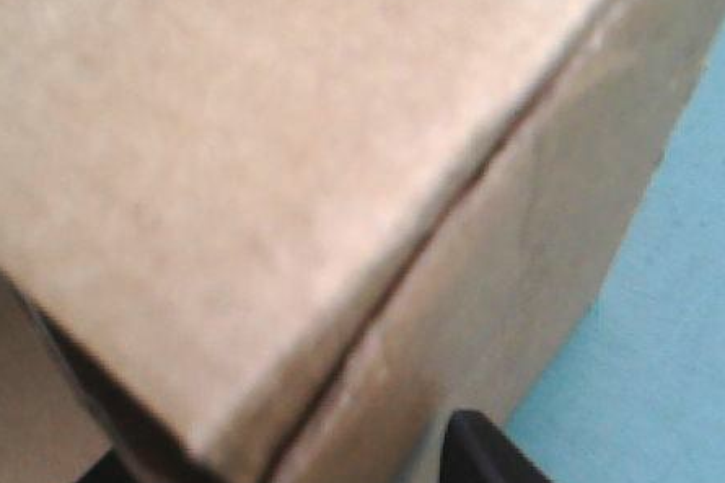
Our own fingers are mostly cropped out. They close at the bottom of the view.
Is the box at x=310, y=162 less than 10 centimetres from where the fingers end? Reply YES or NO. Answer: YES
